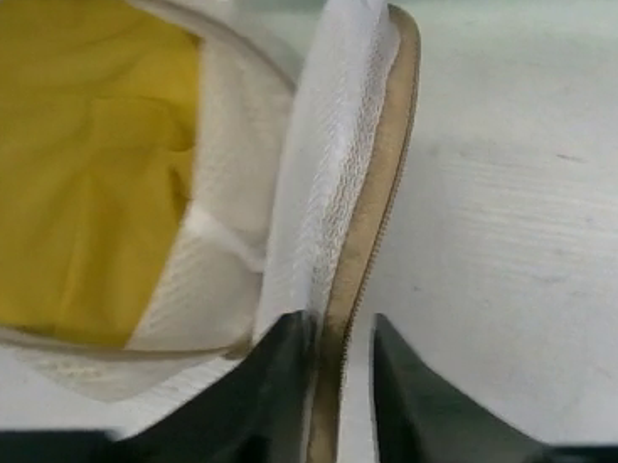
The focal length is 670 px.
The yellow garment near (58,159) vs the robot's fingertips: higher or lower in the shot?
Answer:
higher
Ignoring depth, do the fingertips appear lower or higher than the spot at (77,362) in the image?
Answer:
higher
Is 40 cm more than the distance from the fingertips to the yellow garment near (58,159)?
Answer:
yes
